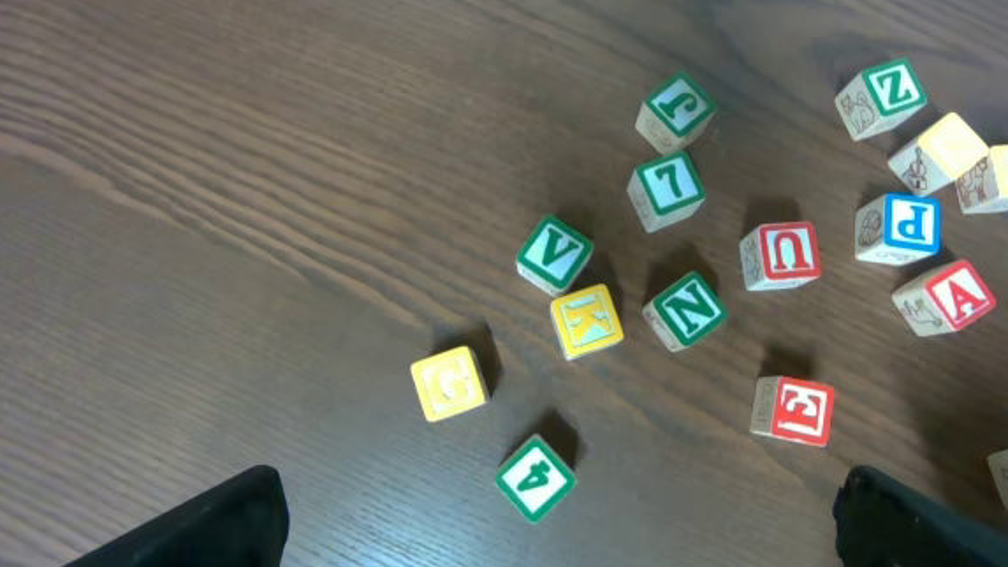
**Question:** Going straight to the plain-looking yellow block at pixel (444, 374) from the red-lettered cube at pixel (792, 411), does the wrist move toward the image's right or left side?
Options: right | left
**Answer:** left

**Question:** Which side of the plain-looking yellow block at pixel (444, 374) is the inner side, facing the red-lettered cube at pixel (792, 411), in the image, right or left?
Options: right | left
**Answer:** right

